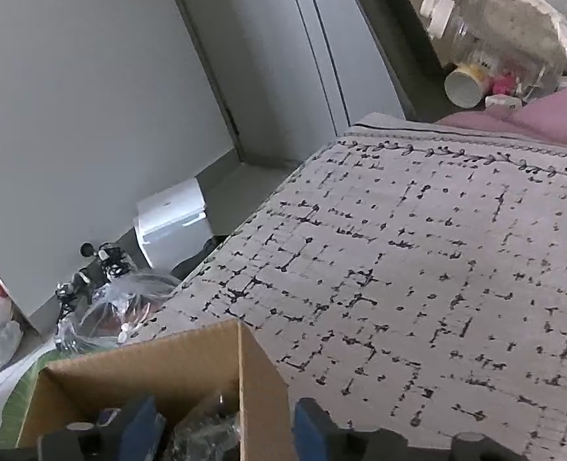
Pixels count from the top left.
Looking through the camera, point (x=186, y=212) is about 50.8 inches away.
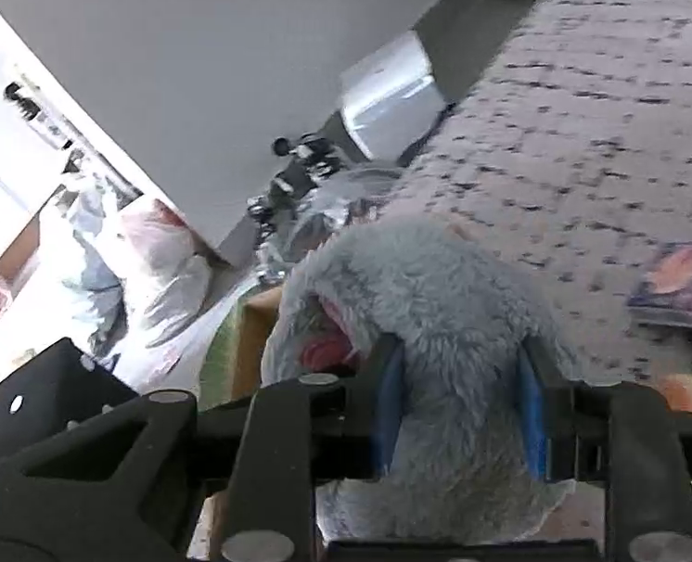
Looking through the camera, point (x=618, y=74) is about 19.3 inches away.
